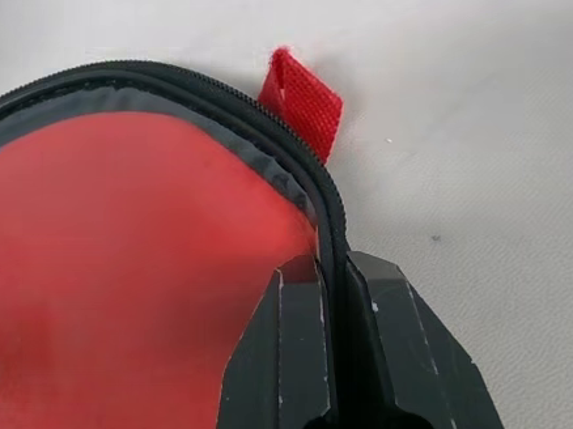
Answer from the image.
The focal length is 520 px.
In this image, the depth of the point at 397,136 is roughly 13.4 cm.
From the viewpoint of this photo, the point at 132,102 is 13.7 cm away.
A straight line from the point at 259,117 to the point at 228,68 would be 4.5 cm long.
By my estimate, the point at 550,291 is 11.0 cm from the camera.
Straight-line distance, the point at 174,143 to the point at 455,258: 7.2 cm.
The real-world distance between the point at 397,136 and the point at 550,291 is approximately 5.1 cm.
